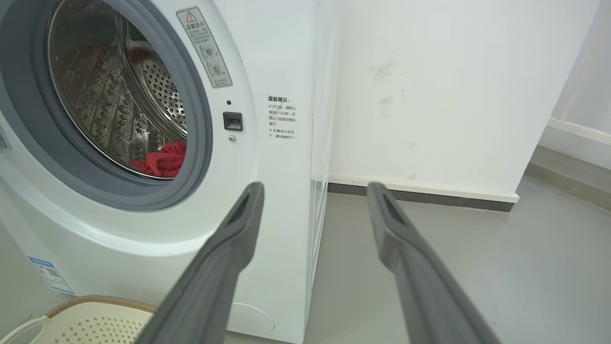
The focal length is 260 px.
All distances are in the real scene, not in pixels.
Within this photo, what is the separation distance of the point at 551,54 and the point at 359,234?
75.6cm

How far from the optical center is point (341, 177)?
39.36 inches

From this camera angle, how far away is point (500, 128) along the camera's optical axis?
0.810 m

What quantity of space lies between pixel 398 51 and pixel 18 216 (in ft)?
3.161

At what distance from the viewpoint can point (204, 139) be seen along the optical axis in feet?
1.115

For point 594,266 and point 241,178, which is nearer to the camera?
point 241,178

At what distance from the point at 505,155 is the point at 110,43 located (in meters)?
1.172

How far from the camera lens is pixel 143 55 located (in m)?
0.709

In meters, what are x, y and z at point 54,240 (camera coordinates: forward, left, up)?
(0.485, 0.474, -0.129)

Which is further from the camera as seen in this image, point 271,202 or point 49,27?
point 49,27

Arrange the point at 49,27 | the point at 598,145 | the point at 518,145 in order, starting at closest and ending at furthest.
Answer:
the point at 49,27 → the point at 518,145 → the point at 598,145

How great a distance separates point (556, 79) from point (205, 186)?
98.6cm

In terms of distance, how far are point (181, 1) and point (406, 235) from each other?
31.0cm

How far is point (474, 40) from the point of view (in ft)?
2.351

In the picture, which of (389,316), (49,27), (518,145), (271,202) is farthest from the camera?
(518,145)

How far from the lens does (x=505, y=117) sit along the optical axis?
2.602 ft

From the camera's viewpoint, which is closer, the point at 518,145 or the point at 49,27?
the point at 49,27

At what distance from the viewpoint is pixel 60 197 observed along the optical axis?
45.2 centimetres

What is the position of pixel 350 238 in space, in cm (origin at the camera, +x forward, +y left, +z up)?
(82.4, -14.3, -21.0)

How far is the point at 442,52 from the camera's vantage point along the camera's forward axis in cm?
74.6

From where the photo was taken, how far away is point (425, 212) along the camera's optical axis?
0.935 m

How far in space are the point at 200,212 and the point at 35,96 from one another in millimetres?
325

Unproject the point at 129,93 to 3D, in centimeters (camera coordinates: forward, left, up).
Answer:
(70.2, 46.8, 21.0)
